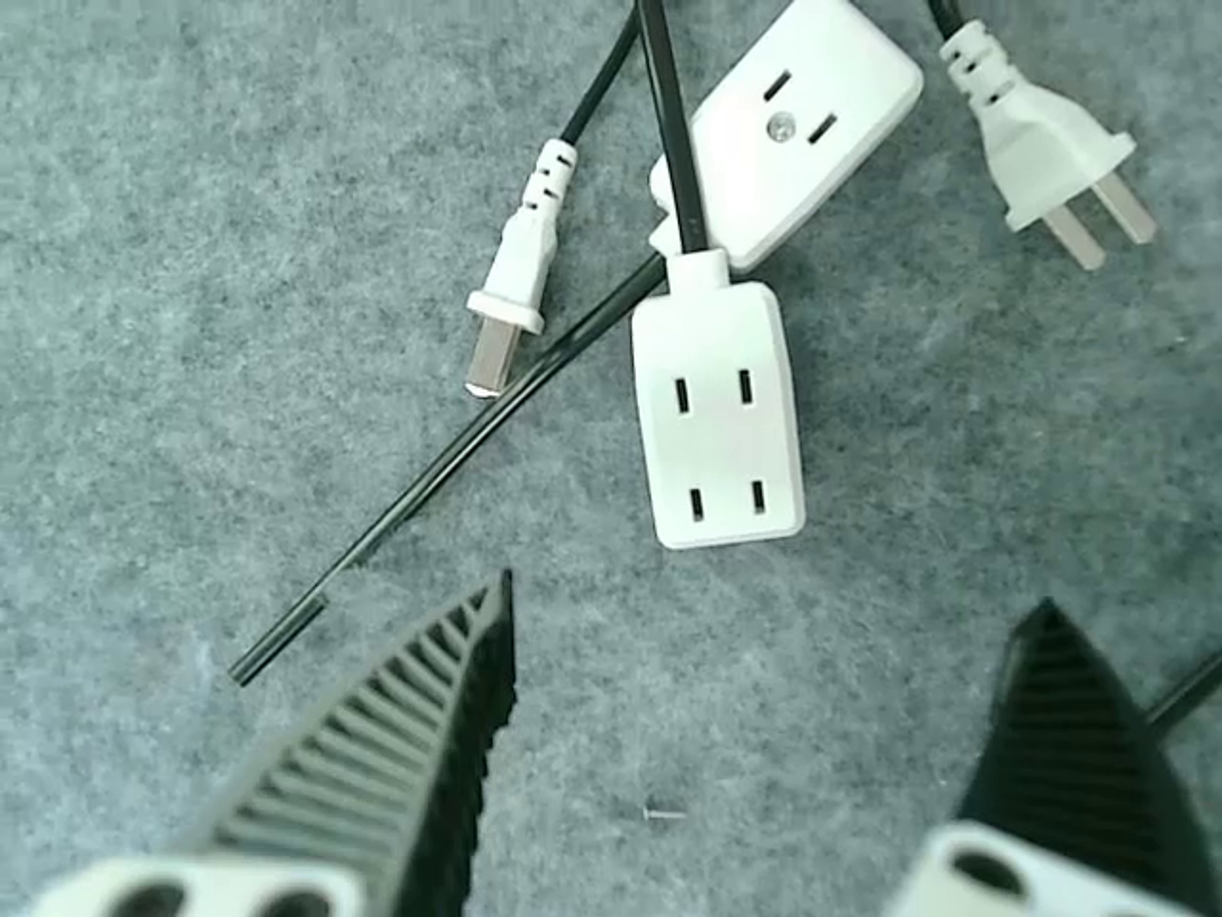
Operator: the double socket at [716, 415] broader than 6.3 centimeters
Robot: no
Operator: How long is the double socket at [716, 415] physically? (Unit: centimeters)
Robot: 5.6 centimeters
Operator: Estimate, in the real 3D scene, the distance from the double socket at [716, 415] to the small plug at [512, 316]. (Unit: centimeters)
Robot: 4.6 centimeters
